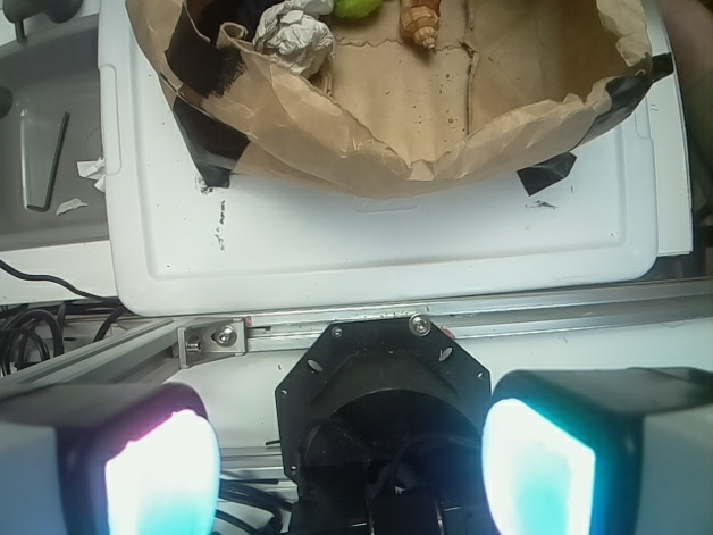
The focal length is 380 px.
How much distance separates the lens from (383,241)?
284mm

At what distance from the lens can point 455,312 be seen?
0.925ft

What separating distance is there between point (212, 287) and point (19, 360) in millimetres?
177

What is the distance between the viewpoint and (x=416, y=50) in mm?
288

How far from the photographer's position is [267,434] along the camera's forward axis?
0.28m

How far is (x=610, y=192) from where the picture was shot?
29.2 centimetres

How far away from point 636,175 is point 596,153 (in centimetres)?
3.8

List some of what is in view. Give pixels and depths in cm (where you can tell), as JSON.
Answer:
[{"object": "white tray", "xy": [391, 240], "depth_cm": 28.5}, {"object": "metal rail", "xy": [445, 326]}]

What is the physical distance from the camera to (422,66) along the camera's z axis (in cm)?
28.7

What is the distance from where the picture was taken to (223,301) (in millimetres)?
276

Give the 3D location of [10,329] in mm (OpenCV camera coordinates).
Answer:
(-285, 51, 273)

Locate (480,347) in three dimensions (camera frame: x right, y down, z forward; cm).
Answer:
(9.3, 5.9, 28.2)

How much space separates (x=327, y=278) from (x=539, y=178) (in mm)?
175

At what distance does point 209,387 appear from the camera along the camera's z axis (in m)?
0.28

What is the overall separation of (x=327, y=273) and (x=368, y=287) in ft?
0.11
